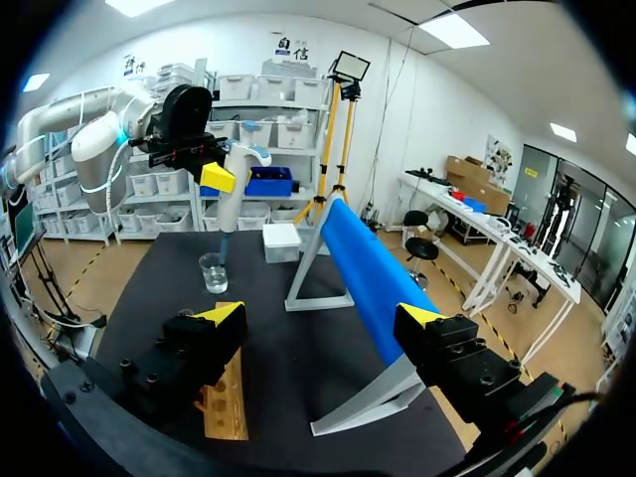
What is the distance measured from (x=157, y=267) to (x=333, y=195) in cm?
56.2

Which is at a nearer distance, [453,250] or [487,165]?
[453,250]

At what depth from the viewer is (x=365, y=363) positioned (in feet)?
1.13

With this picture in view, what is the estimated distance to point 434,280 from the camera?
6.118 feet

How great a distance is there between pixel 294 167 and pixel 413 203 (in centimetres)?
176.1

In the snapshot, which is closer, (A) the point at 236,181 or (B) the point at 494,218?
(A) the point at 236,181

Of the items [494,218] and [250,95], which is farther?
[250,95]

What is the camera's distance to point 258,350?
34.6 centimetres

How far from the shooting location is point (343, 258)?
0.27 m

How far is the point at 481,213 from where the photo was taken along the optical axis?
1.55m

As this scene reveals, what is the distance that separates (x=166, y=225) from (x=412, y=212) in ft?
7.36

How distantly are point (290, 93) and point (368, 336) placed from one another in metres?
1.91

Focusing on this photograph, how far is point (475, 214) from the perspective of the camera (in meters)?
1.49

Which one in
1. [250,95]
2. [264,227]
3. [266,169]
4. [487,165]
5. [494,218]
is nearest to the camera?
[264,227]

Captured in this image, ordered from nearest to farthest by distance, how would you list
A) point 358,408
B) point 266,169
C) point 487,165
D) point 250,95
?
point 358,408 → point 250,95 → point 266,169 → point 487,165

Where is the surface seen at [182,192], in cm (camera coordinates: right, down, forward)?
(-135.0, -38.4, 167.4)

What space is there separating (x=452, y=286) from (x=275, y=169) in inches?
87.96

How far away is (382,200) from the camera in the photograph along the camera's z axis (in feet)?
9.23

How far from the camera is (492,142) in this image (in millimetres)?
2771

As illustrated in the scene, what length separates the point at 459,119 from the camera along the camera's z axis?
8.121 ft

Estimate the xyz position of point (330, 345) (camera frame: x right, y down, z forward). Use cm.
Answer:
(1.6, 22.8, 37.9)

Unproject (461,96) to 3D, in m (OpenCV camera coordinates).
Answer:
(2.243, -2.177, 2.284)

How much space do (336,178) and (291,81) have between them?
1.26 m
